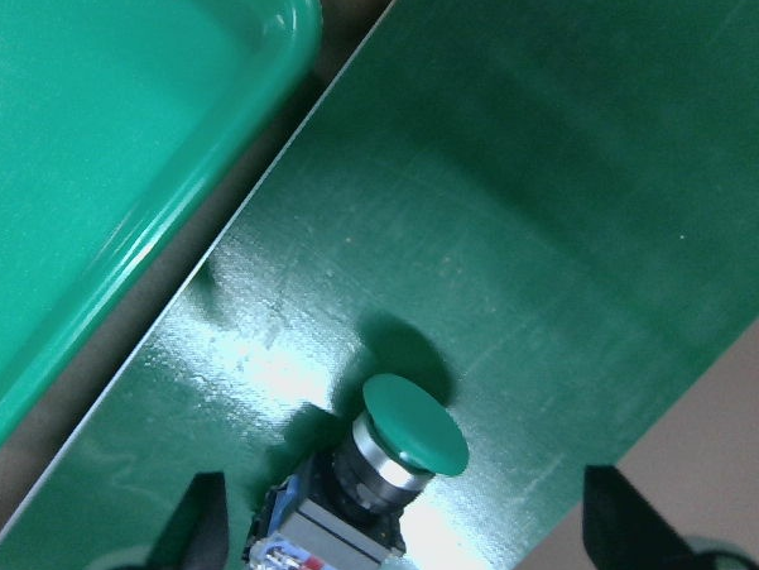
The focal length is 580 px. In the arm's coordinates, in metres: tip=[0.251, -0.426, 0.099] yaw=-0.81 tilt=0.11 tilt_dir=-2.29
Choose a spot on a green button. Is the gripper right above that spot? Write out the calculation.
Green button: at (387, 464)
Spot straight below the gripper: (398, 466)
Error right in the image ≈ -0.003 m
Error up in the image ≈ 0.000 m
Image right, in the arm's axes = (cos(yaw), sin(yaw)) = (cos(-0.81), sin(-0.81)) = (0.689, -0.724)
Image up, in the arm's axes = (-sin(yaw), cos(yaw)) = (0.724, 0.689)
Move = error right × image right + error up × image up = -0.003 × (0.689, -0.724) + 0.000 × (0.724, 0.689) = (-0.002, 0.002) m
New position = tip + move = (0.251, -0.426) + (-0.002, 0.002) = (0.249, -0.424) m
Distance to move = √((-0.002)² + 0.002²) = 0.003 m
Lined up (within 0.02 m)? 0.003 < 0.02, so yes
